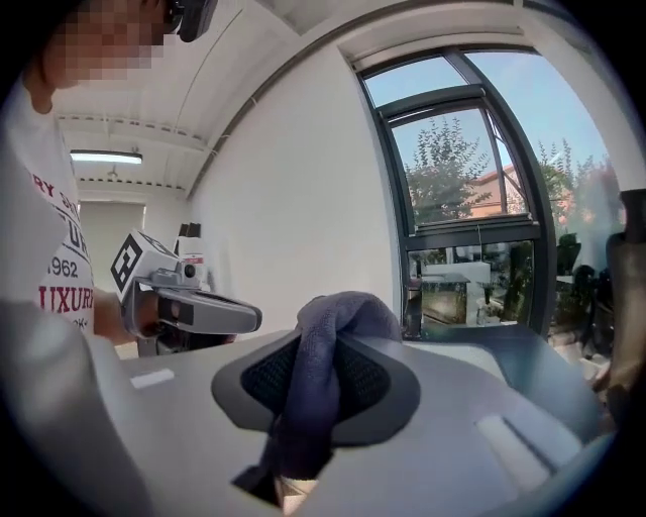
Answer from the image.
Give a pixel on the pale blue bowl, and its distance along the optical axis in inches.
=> This photo doesn't show any pale blue bowl.
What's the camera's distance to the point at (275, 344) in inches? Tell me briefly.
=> 2.5 in or so.
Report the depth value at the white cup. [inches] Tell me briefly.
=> I can't answer that: there isn't a white cup in the photo.
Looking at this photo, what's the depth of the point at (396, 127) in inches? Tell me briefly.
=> Roughly 29.5 in from the viewpoint.
